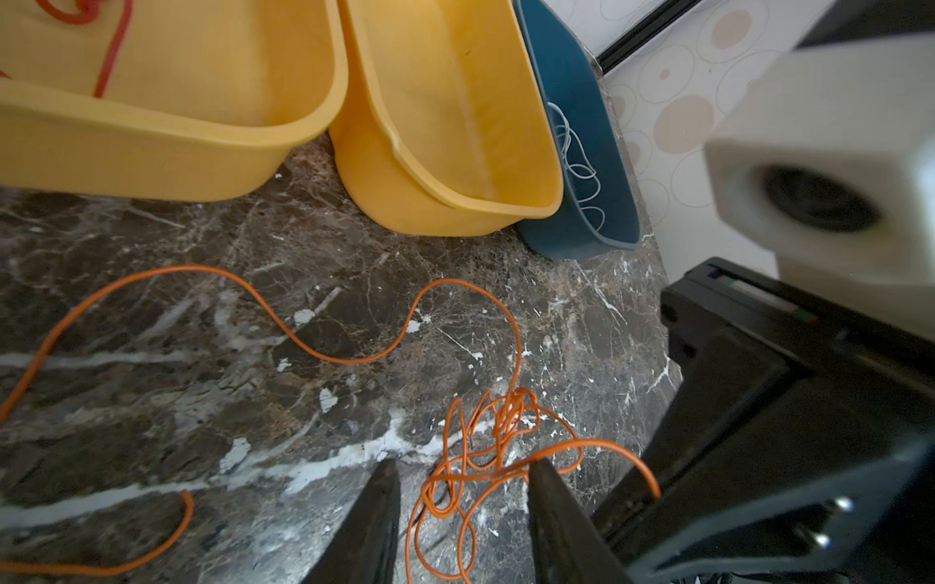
After a 30 centimeters push forward along its pointing axis, is the end effector still shy of the blue bin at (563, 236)? Answer yes or no.
No.
How far is the yellow tray at (229, 83) in front of your fingers, counting only the direction they point? No need to be exact.
12 centimeters.
wrist view, how much up or down to line the jaws with the yellow tray at (229, 83)? No need to be exact.
Up: 10 centimeters.
Is the blue bin to your left, gripper-wise? Answer yes or no.
No.
Should the TCP slide left or right to align with the yellow tray at (229, 83)?
Left.
